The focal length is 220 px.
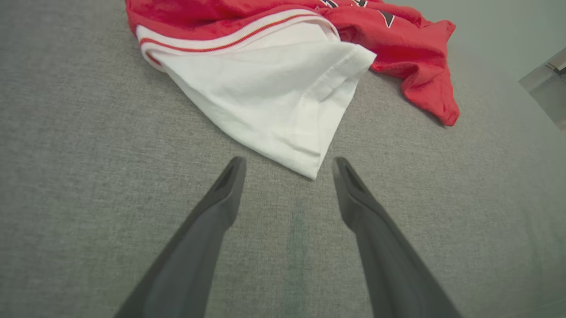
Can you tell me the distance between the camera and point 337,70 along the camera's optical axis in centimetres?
15.8

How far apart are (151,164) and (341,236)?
0.393 feet

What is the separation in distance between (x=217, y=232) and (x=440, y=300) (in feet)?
0.21

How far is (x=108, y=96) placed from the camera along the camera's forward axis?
0.12 metres

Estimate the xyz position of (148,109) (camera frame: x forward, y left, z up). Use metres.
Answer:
(0.129, 0.082, 0.026)

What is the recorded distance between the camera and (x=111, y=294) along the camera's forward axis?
3.64 inches

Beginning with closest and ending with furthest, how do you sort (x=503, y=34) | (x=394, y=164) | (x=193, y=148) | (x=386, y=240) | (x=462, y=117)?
(x=386, y=240), (x=193, y=148), (x=394, y=164), (x=462, y=117), (x=503, y=34)

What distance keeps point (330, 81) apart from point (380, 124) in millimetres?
62

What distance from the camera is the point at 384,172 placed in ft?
0.54

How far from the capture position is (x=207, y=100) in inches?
4.99

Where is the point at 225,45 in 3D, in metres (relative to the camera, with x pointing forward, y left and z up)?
(0.156, 0.042, 0.077)

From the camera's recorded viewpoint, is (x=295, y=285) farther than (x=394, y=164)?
No

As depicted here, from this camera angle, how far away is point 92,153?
0.11m

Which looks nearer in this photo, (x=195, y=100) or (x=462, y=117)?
(x=195, y=100)

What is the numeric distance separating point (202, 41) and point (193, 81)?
4.6 cm

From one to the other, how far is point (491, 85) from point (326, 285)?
423mm

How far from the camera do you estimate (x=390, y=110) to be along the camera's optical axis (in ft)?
0.65

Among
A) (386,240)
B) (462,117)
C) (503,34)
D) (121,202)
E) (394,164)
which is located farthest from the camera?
(503,34)

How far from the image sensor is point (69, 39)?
0.13 meters

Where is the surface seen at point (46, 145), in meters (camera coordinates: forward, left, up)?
(0.105, 0.123, 0.003)

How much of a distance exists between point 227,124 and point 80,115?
0.08 m

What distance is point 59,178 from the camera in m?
0.10

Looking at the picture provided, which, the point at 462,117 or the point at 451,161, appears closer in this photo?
the point at 451,161
